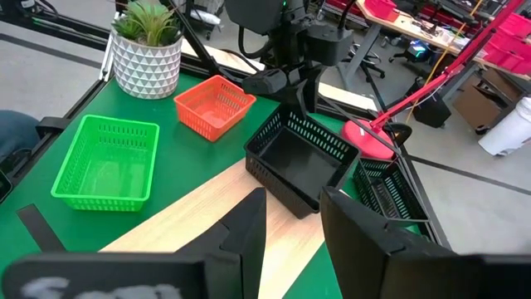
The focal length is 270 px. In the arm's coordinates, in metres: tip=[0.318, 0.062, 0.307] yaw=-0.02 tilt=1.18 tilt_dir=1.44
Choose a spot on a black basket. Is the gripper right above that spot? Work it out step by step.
Black basket: pixel (301, 159)
Going straight down, the gripper lands: below the image
Offset right in the image ≈ 0.115 m
Offset up in the image ≈ 0.270 m
Image right, in the arm's axes = (cos(yaw), sin(yaw)) = (cos(-0.02), sin(-0.02)) = (1.000, -0.020)
Image up, in the arm's axes = (-sin(yaw), cos(yaw)) = (0.020, 1.000)
Move = offset right · image right + offset up · image up = 0.115 · (1.000, -0.020) + 0.270 · (0.020, 1.000) = (0.120, 0.268) m
Target = tip + move = (0.318, 0.062) + (0.120, 0.268) = (0.438, 0.330) m
Length of the move = √(0.120² + 0.268²) = 0.294 m
Lined up (within 0.02 m)? 0.294 ≥ 0.02, so no
